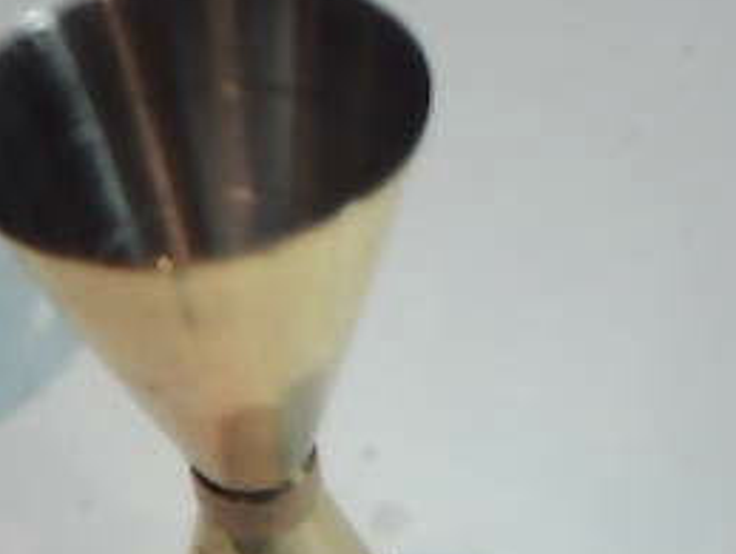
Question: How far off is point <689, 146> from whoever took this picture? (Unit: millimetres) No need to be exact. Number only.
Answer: 296

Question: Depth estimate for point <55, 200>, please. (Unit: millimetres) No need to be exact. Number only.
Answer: 118

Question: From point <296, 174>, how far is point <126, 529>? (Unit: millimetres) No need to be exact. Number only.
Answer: 124

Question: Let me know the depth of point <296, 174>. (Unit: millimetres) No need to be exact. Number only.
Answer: 128

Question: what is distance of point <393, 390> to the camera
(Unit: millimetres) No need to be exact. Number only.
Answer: 251

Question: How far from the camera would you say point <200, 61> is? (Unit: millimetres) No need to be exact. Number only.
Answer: 127

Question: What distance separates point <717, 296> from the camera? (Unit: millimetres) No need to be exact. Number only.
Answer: 264

